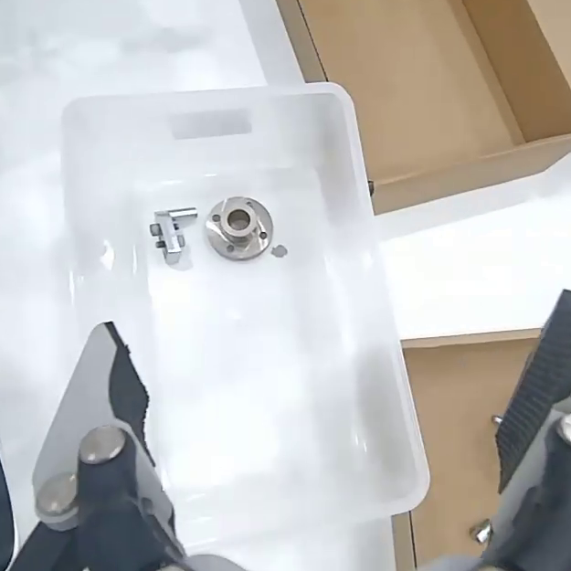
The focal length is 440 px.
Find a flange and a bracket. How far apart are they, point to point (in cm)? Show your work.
Flange: at (238, 225), depth ≈ 38.1 cm
Bracket: at (168, 234), depth ≈ 36.0 cm
Gap in the image plane ≈ 5.3 cm
Depth gap = 38.1 - 36.0 = 2.1 cm
Straight-line distance = √(gap in the image plane² + depth gap²) = √(5.3² + 2.1²) = 5.7 cm
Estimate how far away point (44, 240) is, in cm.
35.6
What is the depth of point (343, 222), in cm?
31.9
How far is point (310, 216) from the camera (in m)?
0.39
